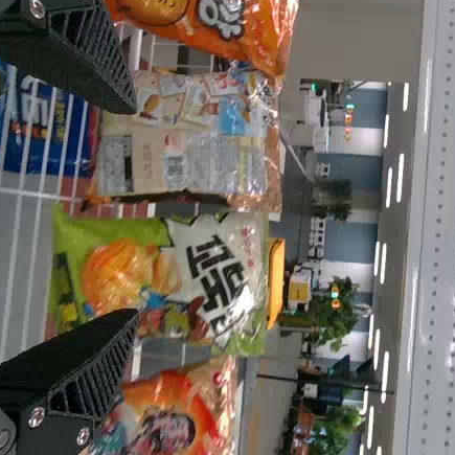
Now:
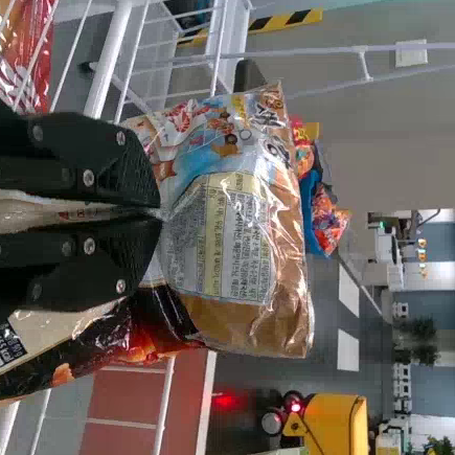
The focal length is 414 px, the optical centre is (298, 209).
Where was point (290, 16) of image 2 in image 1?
out of view
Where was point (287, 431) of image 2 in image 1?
hidden
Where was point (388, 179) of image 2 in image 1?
[322, 50]
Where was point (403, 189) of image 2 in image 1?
[334, 61]
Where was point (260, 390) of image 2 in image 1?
hidden
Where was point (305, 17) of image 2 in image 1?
out of view
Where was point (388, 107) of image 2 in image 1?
out of view
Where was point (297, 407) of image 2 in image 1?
hidden
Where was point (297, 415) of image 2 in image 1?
hidden
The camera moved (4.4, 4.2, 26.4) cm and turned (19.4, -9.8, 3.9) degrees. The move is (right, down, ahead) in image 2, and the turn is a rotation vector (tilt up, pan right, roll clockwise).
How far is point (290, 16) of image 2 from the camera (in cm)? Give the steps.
Same point in image 1: out of view, so can't triangulate
Depth by eye ≈ 189.1 cm
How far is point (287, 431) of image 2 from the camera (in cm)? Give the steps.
Same point in image 1: hidden, so can't triangulate
Depth by eye ≈ 282.3 cm
